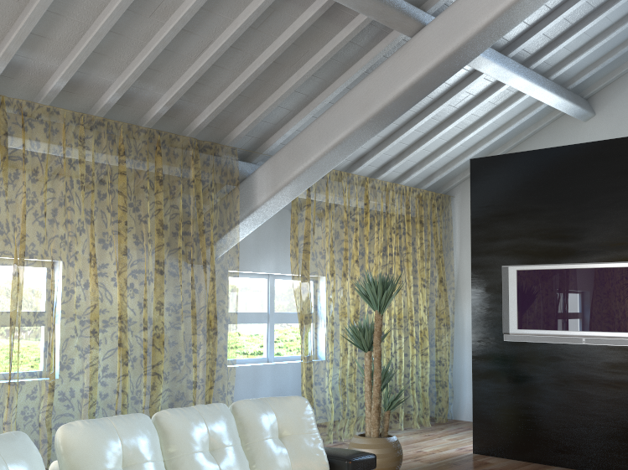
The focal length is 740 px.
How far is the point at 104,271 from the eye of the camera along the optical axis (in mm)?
10113

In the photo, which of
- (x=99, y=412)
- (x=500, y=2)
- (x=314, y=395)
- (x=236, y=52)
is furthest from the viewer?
(x=314, y=395)

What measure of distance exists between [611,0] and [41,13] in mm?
4646

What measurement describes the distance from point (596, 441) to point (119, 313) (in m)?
8.54

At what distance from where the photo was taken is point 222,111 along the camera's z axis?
5844mm

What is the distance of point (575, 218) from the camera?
20.1 ft

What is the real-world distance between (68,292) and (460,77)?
584 centimetres

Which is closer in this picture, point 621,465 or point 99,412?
point 621,465

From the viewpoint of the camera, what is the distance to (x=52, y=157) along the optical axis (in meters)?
10.1

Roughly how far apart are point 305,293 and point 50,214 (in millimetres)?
13973

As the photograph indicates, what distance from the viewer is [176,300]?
10734 millimetres

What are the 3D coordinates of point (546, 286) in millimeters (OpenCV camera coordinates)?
(1894, 427, 6199)

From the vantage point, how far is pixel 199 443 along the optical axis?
126 inches

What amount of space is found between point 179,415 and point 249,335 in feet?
14.2

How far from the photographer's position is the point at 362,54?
5843 mm

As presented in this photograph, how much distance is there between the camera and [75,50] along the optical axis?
182 inches

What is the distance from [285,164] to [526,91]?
2357 millimetres

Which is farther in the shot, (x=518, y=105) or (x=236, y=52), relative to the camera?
(x=518, y=105)

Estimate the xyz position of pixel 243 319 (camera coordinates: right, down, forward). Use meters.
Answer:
(-0.71, 0.86, 7.48)

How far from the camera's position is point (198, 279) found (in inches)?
428

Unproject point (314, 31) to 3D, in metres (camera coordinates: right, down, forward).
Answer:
(0.00, -1.46, 5.37)

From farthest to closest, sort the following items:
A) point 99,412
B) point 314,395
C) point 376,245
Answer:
point 376,245 > point 314,395 > point 99,412

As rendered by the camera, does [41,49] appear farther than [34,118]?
No
